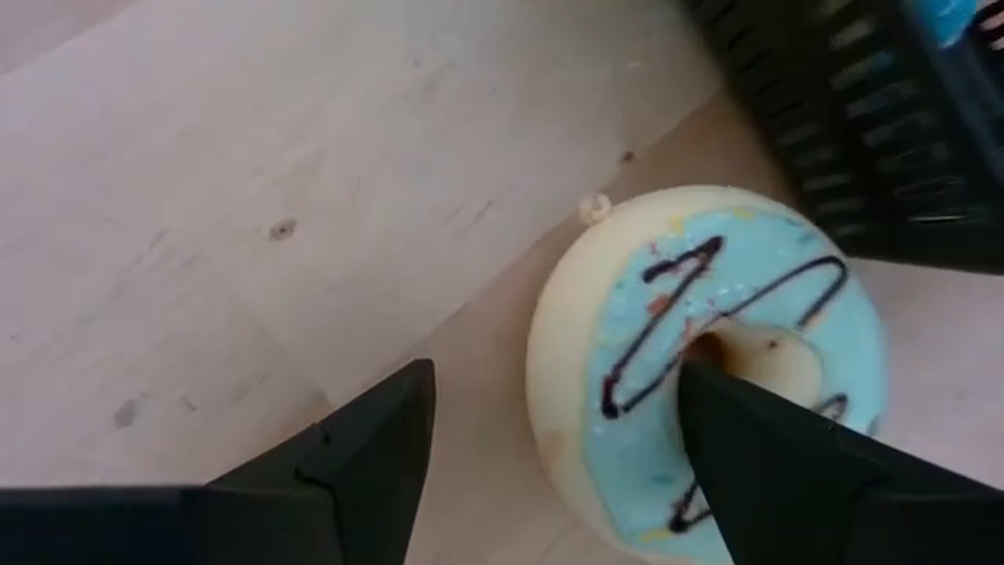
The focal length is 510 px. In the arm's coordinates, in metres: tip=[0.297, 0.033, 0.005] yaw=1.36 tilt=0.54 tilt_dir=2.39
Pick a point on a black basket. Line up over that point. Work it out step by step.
Black basket: at (876, 107)
Where the gripper would land: (552, 375)
Error right in the image ≈ 0.066 m
Error up in the image ≈ 0.058 m
Image right, in the arm's axes = (cos(yaw), sin(yaw)) = (cos(1.36), sin(1.36)) = (0.209, 0.978)
Image up, in the arm's axes = (-sin(yaw), cos(yaw)) = (-0.978, 0.209)
Move = error right × image right + error up × image up = 0.066 × (0.209, 0.978) + 0.058 × (-0.978, 0.209) = (-0.043, 0.077) m
New position = tip + move = (0.297, 0.033) + (-0.043, 0.077) = (0.254, 0.110) m
Length of the move = √((-0.043)² + 0.077²) = 0.088 m
Lined up already (within 0.02 m)? 0.088 ≥ 0.02, so no
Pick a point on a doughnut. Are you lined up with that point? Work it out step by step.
Doughnut: at (706, 275)
Where the gripper would land: (552, 375)
Error right in the image ≈ 0.027 m
Error up in the image ≈ 0.021 m
Image right, in the arm's axes = (cos(yaw), sin(yaw)) = (cos(1.36), sin(1.36)) = (0.209, 0.978)
Image up, in the arm's axes = (-sin(yaw), cos(yaw)) = (-0.978, 0.209)
Move = error right × image right + error up × image up = 0.027 × (0.209, 0.978) + 0.021 × (-0.978, 0.209) = (-0.015, 0.031) m
New position = tip + move = (0.297, 0.033) + (-0.015, 0.031) = (0.282, 0.064) m
Length of the move = √((-0.015)² + 0.031²) = 0.034 m
Lined up (within 0.02 m)? 0.034 ≥ 0.02, so no
